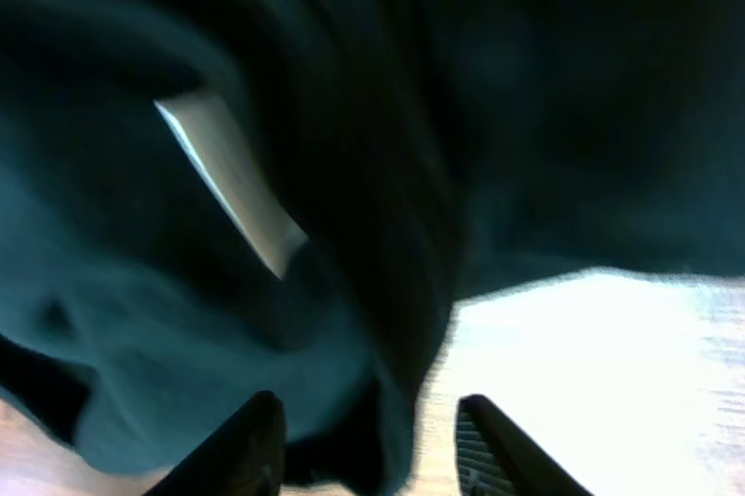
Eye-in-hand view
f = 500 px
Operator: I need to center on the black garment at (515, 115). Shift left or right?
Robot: right
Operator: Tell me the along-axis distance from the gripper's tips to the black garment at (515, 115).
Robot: 29 millimeters
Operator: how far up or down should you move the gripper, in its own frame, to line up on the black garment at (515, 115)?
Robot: up by 52 millimeters
